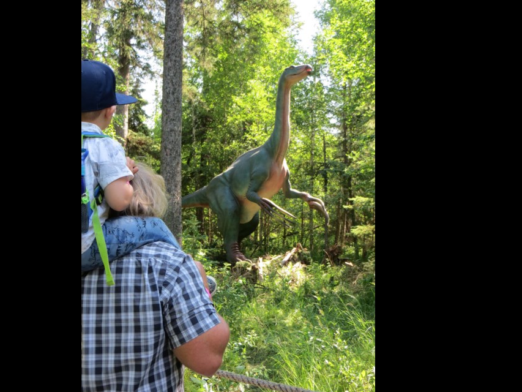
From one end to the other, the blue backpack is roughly 0.45 m.
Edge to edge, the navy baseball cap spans 0.17 m.
